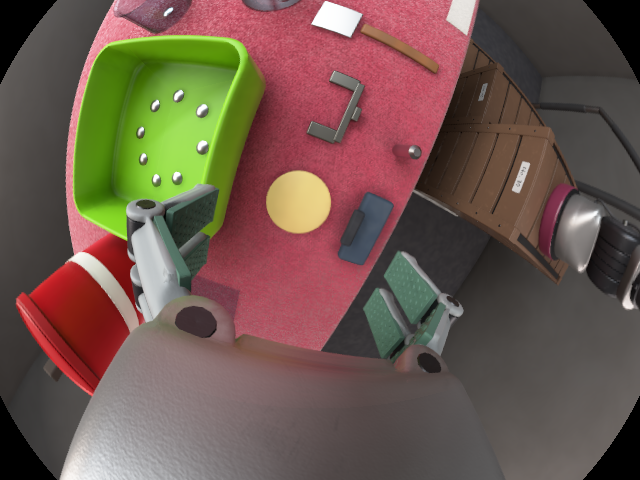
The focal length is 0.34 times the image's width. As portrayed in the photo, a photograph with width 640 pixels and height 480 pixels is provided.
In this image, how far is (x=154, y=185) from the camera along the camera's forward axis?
11.19 inches

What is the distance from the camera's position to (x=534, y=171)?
9.76 inches

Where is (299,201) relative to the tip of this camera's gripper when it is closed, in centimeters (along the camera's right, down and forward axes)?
(-1.9, -6.9, 19.3)

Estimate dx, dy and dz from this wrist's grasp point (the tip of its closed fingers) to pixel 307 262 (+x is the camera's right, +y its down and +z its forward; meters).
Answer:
(-0.010, 0.029, 0.246)

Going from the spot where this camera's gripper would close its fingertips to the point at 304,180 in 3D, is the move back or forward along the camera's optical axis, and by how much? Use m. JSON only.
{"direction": "forward", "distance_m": 0.180}

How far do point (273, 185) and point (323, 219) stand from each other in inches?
3.69

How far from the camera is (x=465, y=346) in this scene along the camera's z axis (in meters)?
1.181

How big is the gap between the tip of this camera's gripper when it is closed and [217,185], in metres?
0.176

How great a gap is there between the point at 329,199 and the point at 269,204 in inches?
3.63

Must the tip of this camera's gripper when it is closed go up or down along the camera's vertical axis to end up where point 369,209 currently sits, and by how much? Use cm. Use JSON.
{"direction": "up", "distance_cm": 5.7}

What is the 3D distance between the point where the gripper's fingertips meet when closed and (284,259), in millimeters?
247

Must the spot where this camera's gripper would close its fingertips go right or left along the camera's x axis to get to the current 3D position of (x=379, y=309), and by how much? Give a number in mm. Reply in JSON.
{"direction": "right", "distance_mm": 50}

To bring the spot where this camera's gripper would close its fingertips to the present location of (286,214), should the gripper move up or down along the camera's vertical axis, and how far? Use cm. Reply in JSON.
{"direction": "up", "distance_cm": 5.0}

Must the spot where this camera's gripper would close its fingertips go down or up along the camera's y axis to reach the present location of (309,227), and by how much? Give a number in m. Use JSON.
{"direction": "up", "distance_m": 0.030}

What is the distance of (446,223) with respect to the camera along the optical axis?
1.218 meters

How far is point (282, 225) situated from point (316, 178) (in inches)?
3.59

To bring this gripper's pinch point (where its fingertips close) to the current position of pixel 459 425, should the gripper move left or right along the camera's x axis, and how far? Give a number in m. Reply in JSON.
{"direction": "right", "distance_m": 0.041}

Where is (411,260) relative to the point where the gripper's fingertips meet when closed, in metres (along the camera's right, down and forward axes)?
(0.067, 0.002, -0.009)

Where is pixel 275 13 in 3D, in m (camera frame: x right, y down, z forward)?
(-0.069, -0.351, 0.193)

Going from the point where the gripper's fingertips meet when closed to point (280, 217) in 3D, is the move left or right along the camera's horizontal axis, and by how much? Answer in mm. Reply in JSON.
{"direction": "left", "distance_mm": 50}
